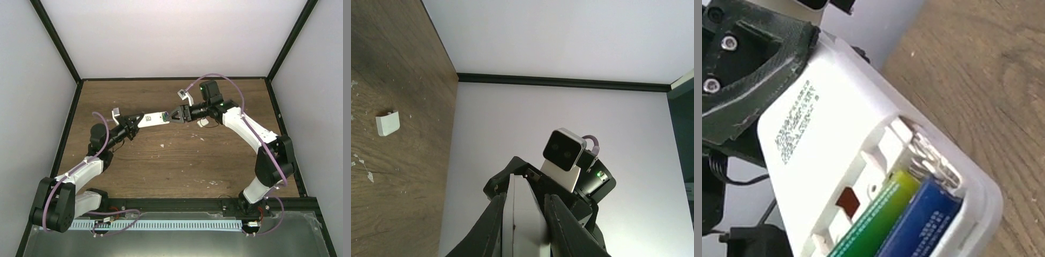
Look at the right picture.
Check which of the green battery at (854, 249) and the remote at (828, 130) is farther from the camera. Farther: the remote
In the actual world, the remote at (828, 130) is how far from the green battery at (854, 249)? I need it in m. My estimate is 0.043 m.
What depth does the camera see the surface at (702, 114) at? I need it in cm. I'd say 19.9 cm.
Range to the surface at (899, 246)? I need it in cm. Depth: 9.3 cm.
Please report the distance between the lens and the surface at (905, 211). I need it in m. Close to 0.095 m.
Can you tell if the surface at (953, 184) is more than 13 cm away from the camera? Nope
